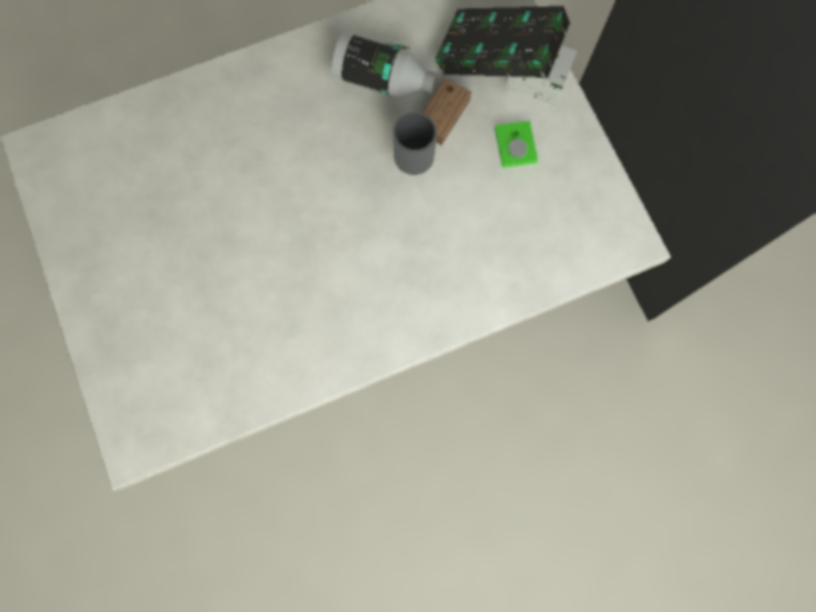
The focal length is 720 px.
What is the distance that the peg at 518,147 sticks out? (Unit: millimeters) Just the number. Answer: 9
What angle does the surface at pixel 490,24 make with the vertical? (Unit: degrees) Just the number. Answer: 61
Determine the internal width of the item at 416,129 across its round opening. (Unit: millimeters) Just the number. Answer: 56
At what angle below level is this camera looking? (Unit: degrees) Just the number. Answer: 76
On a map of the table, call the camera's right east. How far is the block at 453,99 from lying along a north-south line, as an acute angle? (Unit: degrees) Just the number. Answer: 29
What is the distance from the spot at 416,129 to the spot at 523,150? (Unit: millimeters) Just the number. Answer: 162
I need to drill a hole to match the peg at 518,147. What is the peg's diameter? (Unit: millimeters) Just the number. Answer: 27
